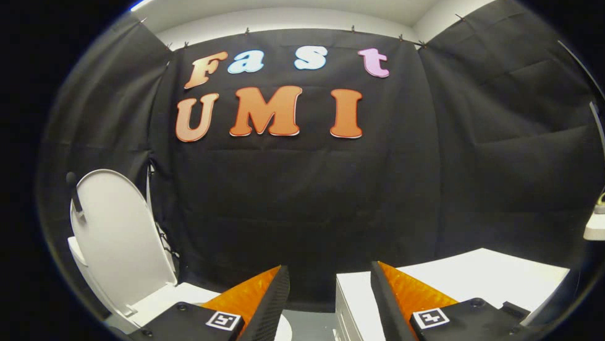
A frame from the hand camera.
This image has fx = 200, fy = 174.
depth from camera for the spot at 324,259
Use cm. 101.5
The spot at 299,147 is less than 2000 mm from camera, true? Yes.
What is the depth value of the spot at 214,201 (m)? 1.124
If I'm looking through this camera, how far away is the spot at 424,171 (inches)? 37.1
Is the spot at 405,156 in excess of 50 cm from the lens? Yes.
